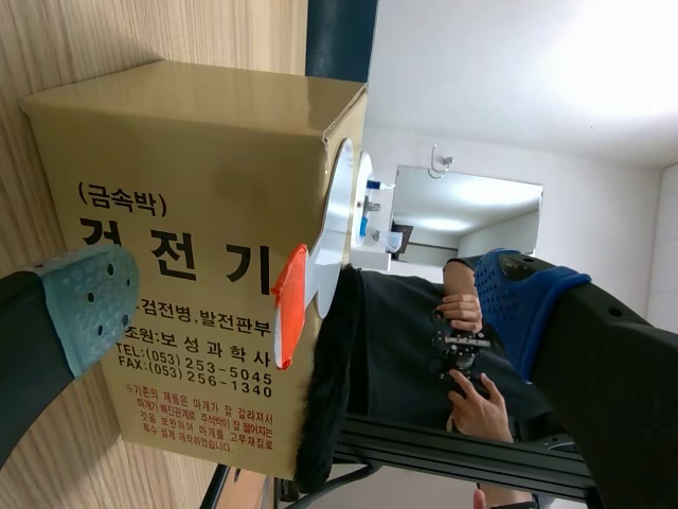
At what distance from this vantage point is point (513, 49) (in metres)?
1.732

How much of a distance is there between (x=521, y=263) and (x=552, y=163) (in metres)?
2.953

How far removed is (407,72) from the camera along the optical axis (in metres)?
2.074

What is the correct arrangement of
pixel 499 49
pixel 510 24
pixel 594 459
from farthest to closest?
pixel 499 49
pixel 510 24
pixel 594 459

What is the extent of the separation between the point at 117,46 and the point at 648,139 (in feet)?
9.212

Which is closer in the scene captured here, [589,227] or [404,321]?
[404,321]

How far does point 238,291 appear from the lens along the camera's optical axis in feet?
0.499

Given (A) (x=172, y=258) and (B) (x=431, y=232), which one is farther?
(B) (x=431, y=232)

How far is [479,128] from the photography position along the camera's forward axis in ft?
8.352

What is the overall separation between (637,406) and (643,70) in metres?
2.163

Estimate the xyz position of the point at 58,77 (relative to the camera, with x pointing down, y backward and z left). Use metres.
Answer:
(-0.063, -0.147, 0.103)

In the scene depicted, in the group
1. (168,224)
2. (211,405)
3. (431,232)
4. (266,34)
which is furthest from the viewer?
(431,232)

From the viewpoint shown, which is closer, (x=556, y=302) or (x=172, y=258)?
(x=556, y=302)

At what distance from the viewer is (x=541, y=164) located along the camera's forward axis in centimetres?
269.0

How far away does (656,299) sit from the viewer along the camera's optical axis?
2.476m

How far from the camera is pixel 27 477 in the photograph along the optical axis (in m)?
0.165

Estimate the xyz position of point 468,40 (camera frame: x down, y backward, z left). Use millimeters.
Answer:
(-890, -1730, -520)

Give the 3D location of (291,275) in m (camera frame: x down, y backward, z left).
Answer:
(0.005, -0.096, 0.012)

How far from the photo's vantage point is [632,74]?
174.0 centimetres

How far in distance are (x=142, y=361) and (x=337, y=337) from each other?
0.088 metres

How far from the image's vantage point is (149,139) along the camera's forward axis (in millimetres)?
128

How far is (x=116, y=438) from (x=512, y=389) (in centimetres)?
91.7

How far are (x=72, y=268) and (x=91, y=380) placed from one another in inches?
5.44
